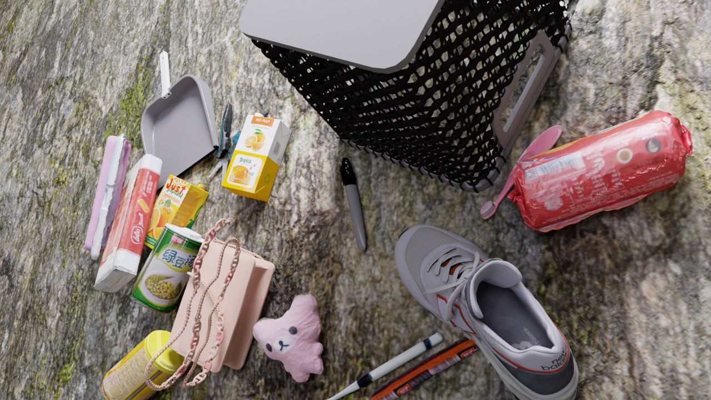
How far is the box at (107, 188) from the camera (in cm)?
83.7
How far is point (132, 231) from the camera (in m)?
0.777
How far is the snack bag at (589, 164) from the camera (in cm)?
50.5
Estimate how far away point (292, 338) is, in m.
0.597
